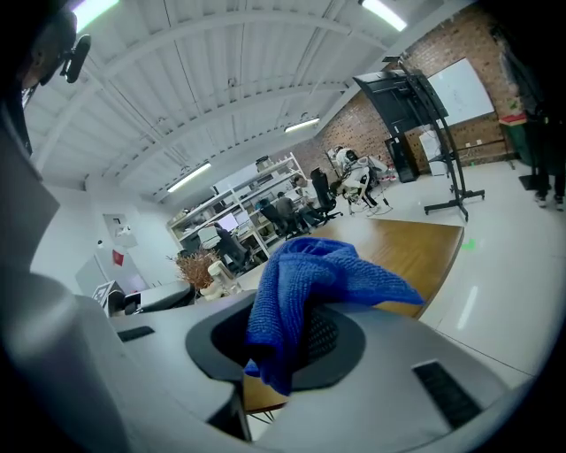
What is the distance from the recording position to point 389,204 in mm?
2001

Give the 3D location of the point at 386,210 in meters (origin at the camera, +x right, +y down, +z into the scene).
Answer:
(1.783, -0.240, 1.910)

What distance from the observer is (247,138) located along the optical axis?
3.110 m

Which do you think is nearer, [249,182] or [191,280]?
[191,280]

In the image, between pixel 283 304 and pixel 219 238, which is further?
pixel 219 238

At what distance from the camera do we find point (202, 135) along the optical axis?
2107 mm

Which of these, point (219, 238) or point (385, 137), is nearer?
point (219, 238)

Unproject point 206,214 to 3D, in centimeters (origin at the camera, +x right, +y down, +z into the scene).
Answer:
(-197.1, -25.6, 323.4)

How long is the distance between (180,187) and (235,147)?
1884mm

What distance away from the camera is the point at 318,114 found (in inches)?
133.24

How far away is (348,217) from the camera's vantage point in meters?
0.651

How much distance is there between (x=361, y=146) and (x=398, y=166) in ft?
3.924

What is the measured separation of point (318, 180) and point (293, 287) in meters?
2.425

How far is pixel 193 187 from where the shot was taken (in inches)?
130.67

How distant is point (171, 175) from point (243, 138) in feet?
6.679

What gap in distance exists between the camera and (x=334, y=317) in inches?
3.37

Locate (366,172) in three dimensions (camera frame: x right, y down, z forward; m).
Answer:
(1.290, -0.779, 1.753)

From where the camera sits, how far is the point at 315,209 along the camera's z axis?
8.017 ft

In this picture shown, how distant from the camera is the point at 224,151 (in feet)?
10.237

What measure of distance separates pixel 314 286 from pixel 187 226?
4256mm

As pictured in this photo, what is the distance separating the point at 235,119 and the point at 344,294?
10.442 ft

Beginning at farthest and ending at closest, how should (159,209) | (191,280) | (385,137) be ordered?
(159,209)
(385,137)
(191,280)

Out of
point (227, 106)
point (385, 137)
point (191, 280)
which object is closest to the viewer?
point (191, 280)
